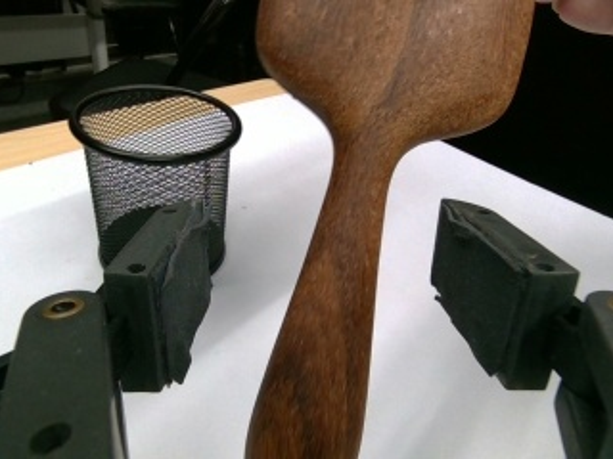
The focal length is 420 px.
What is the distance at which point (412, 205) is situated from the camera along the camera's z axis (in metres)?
0.390

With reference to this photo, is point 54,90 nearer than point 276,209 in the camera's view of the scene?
No

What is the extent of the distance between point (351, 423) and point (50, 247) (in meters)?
0.246

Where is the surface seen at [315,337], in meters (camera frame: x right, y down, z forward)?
(0.002, 0.028, 0.106)

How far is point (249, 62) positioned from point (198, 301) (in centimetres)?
110.4

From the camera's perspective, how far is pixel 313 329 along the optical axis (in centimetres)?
10.7

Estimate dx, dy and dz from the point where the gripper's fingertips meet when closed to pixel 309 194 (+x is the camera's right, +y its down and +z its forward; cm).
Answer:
(-0.5, -3.4, 26.1)

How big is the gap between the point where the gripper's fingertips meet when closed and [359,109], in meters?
0.036

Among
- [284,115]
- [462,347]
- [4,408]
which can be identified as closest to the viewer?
[4,408]

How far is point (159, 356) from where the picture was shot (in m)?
0.077

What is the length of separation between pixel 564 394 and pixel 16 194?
352mm

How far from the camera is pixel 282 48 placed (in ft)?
0.397

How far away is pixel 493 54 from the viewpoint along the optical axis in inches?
4.67

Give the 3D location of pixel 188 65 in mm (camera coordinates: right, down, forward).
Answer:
(-209, -290, 728)

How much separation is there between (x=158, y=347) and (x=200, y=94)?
21.2 cm

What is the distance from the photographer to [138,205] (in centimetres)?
21.4

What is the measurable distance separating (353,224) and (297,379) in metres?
0.043

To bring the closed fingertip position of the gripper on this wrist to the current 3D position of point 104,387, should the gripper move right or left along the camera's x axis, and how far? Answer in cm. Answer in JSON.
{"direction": "left", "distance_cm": 3.3}

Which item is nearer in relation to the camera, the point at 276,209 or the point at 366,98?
the point at 366,98

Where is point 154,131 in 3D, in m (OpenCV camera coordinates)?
(-0.099, -0.064, 0.267)

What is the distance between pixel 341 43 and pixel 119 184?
140mm

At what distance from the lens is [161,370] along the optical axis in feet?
0.259

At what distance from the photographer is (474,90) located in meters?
0.117

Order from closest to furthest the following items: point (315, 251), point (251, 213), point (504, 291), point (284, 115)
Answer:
point (504, 291)
point (315, 251)
point (251, 213)
point (284, 115)

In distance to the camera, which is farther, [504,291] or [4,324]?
[4,324]

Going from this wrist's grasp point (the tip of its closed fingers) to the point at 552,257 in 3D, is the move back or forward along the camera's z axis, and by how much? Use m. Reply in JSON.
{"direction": "back", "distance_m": 0.032}

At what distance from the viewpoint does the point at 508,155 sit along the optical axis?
0.639 meters
